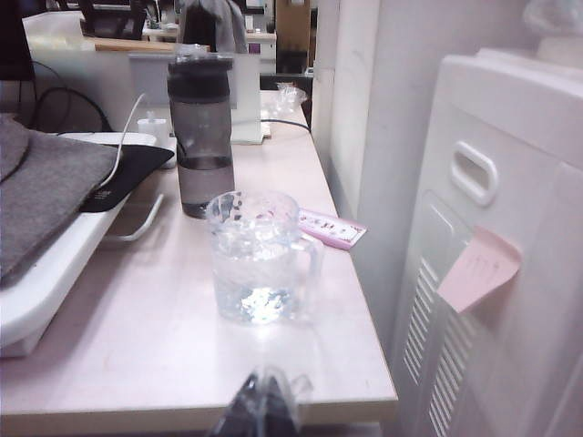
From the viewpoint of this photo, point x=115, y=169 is forty-eight centimetres away.
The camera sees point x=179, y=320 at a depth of thirty-six centimetres.
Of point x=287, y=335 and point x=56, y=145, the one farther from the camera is point x=56, y=145.
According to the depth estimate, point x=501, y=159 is thirty-four centimetres from the camera.
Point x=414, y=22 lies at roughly forty-seven centimetres from the camera.
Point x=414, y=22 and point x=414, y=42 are two centimetres apart.
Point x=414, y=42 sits forty-seven centimetres from the camera.
